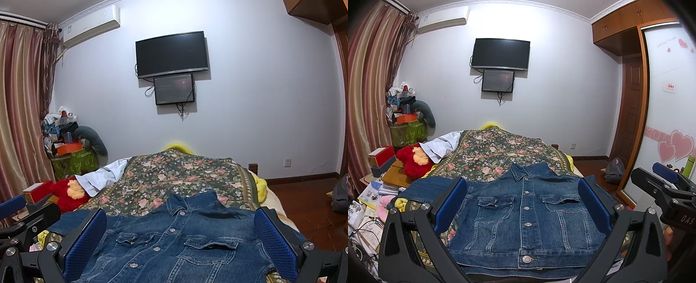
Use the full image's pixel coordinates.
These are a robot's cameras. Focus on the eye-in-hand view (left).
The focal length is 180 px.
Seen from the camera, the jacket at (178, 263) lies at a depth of 276 mm.
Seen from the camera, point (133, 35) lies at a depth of 1739 mm.
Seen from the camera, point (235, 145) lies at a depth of 1803 mm.
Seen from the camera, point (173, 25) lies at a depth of 1646 mm.
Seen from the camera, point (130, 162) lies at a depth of 1168 mm.
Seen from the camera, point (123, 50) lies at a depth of 1798 mm.
